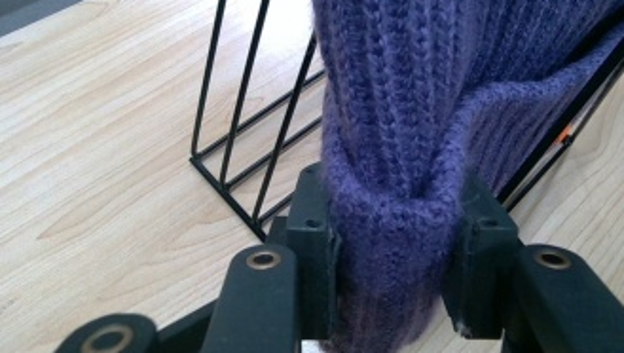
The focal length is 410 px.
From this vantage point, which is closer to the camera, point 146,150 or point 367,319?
point 367,319

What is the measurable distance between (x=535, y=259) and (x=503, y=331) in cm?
1.8

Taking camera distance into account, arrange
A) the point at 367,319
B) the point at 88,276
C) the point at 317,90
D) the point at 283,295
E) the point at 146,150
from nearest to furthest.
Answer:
the point at 283,295
the point at 367,319
the point at 88,276
the point at 146,150
the point at 317,90

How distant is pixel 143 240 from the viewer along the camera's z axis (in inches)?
9.39

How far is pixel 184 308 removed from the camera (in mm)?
218

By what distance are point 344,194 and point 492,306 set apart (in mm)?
35

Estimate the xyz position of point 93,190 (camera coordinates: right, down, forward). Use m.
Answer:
(-0.130, 0.008, 0.256)

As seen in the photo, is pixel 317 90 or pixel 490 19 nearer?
pixel 490 19

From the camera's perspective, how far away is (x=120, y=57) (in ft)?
1.030

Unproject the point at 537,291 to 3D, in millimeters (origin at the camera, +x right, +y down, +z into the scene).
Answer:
(34, 17, 60)

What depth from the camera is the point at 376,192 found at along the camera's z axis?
2.96 inches

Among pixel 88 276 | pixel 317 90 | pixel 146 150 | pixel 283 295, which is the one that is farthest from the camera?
pixel 317 90

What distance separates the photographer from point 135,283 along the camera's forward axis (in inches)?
8.89

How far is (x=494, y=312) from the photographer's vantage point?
0.246ft

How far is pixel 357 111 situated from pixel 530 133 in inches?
2.08

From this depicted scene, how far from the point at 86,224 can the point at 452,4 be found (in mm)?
243

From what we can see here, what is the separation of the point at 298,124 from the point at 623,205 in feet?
0.683

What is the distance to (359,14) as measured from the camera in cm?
6.2

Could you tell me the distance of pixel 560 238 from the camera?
0.747 ft

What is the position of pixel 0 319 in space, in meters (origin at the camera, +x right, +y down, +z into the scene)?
(-0.157, 0.072, 0.220)

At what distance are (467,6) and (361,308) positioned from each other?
6.1cm

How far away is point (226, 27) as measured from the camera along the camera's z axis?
328 mm

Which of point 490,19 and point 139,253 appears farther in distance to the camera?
point 139,253
